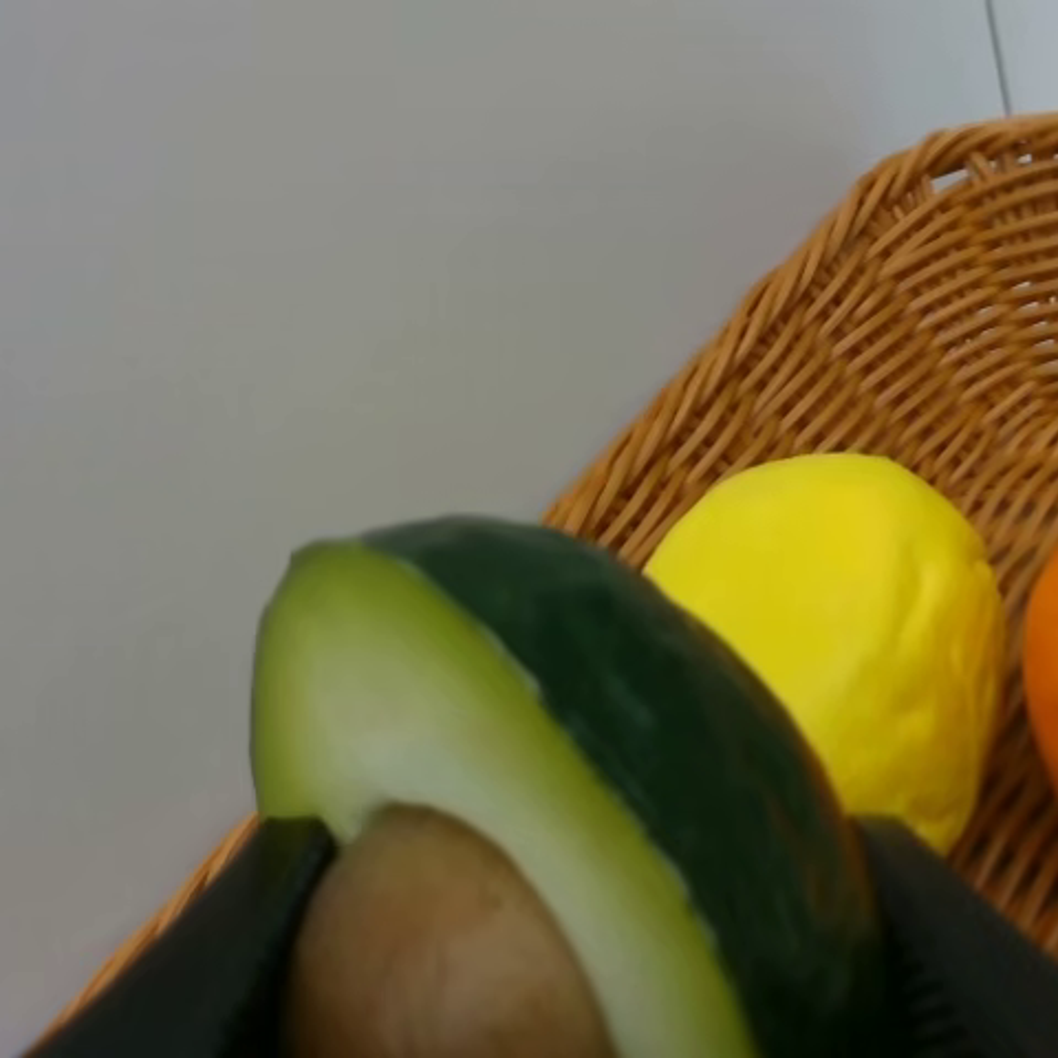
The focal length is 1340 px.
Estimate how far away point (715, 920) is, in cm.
7.6
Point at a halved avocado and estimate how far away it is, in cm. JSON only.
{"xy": [560, 752], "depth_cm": 8.0}
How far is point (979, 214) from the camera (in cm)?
28.2
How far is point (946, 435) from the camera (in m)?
0.28
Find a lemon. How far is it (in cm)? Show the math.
Position in the image: (836, 629)
Edges: (744, 472), (985, 759)
Span in the image = √((985 − 744)² + (759 − 472)²) = 375 px
True span ≈ 5.9 cm
Depth = focal length × true span ÷ span in the image = 1340 × 5.9 ÷ 375 = 21.1 cm
